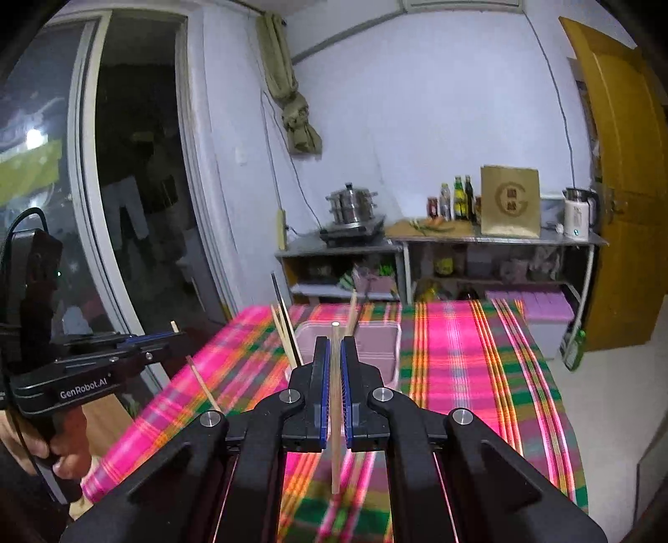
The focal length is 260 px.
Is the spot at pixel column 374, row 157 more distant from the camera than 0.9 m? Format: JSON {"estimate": true}
